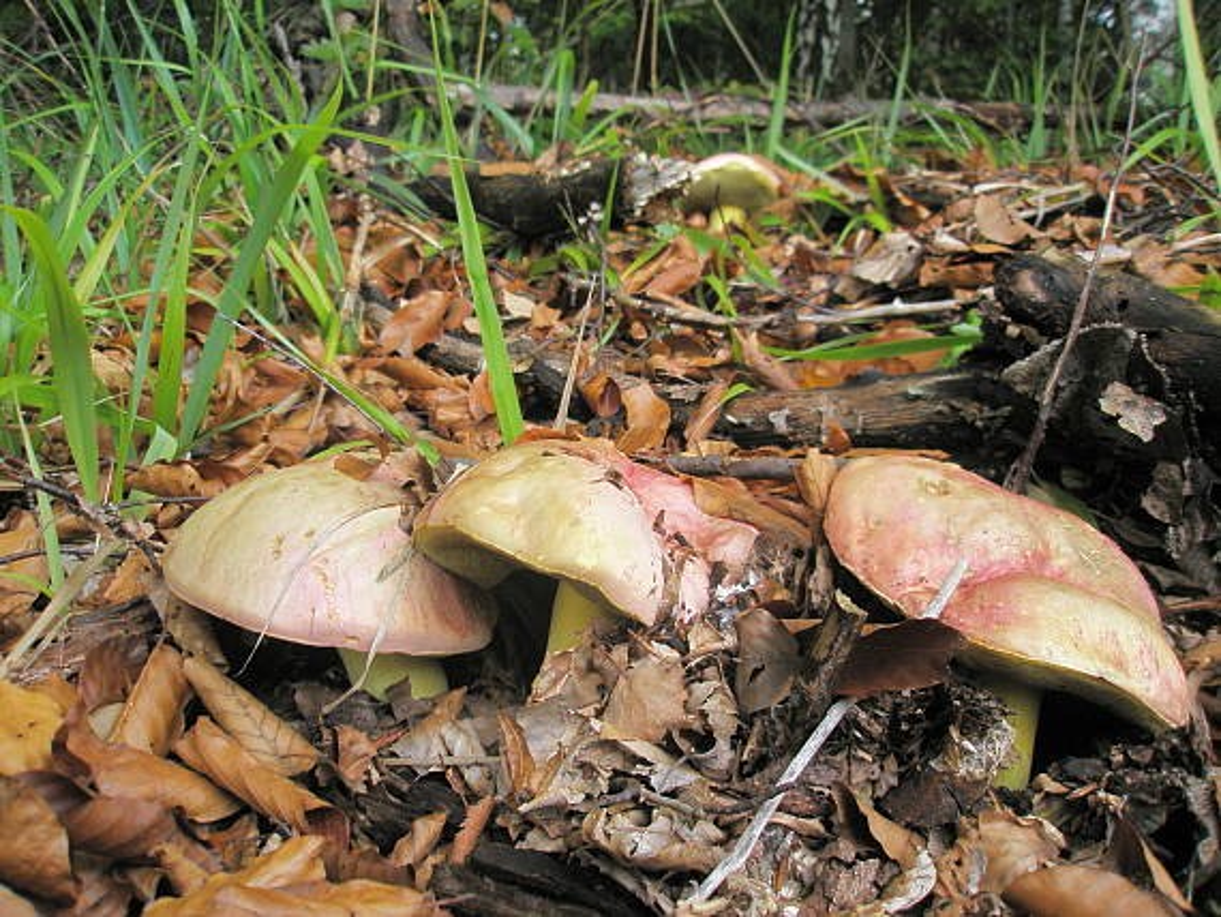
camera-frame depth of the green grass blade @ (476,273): 44.3cm
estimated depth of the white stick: 32.3cm
